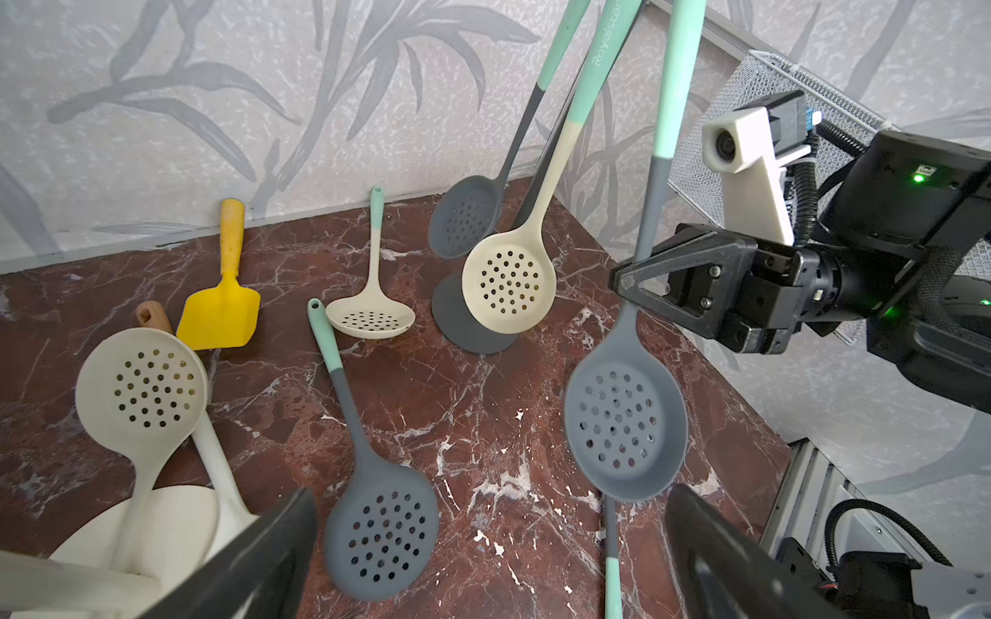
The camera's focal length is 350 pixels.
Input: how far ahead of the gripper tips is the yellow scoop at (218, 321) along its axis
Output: 264 mm
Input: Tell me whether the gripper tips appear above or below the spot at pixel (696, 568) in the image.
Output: above
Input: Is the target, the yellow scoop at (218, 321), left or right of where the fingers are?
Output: left
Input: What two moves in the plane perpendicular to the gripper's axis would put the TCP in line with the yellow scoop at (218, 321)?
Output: 295 mm to the left, 92 mm down
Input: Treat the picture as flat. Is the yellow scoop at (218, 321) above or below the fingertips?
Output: above
